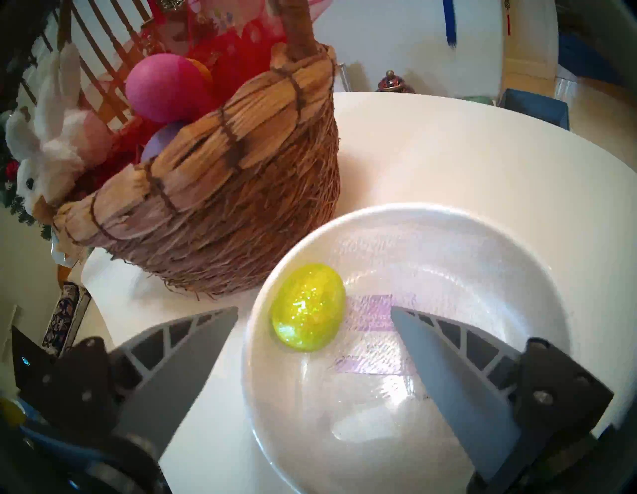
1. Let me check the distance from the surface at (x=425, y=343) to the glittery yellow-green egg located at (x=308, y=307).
Around 5.1 centimeters, point to point.
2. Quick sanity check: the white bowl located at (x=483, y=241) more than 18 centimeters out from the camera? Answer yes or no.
no
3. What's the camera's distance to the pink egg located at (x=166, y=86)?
Maybe 11.1 centimeters.
